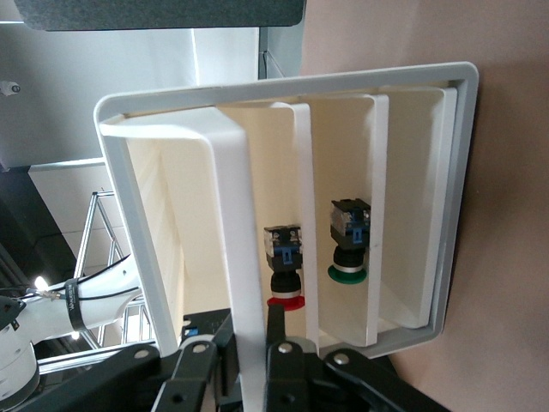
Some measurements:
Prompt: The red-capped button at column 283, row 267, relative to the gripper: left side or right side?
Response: Right.

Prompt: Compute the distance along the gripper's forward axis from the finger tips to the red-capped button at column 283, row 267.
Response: ~0.142 m.

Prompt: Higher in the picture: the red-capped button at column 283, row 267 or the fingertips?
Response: The red-capped button at column 283, row 267.

